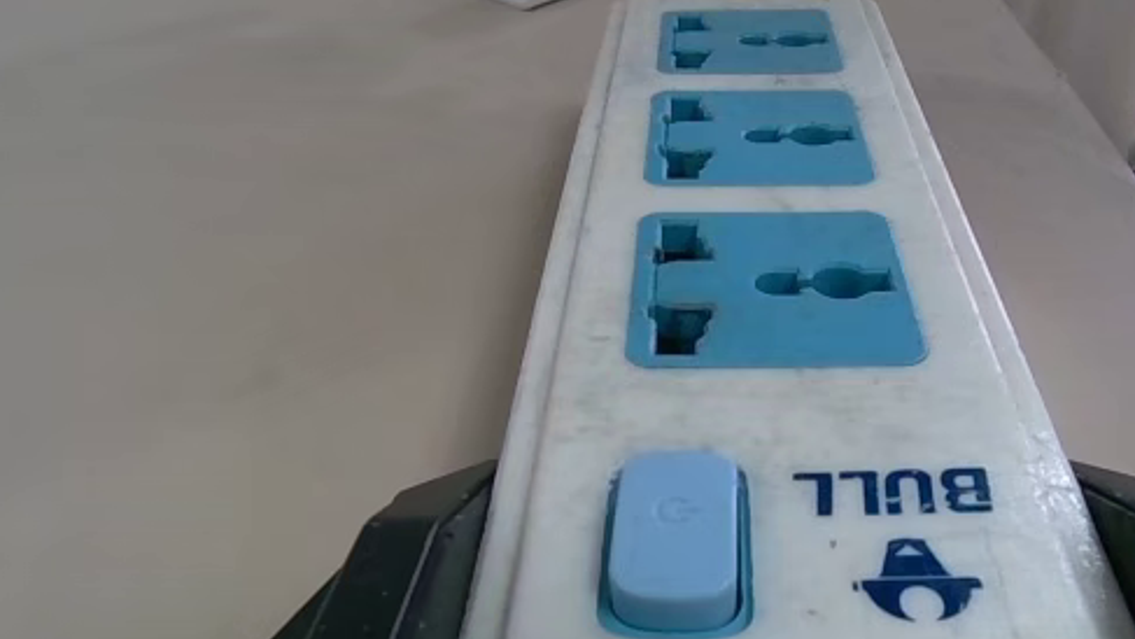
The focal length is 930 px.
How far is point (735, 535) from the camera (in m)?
0.076
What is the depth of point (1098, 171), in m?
0.202
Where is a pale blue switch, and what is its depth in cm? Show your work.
Pixel: (672, 544)
Edge pixels: (609, 541), (737, 541)
Size in the image = 737 - 609 = 128 px
True size ≈ 1.0 cm
Depth = focal length × true size / size in the image = 930 × 1.0 / 128 = 7.3 cm
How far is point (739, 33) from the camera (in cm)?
17.2
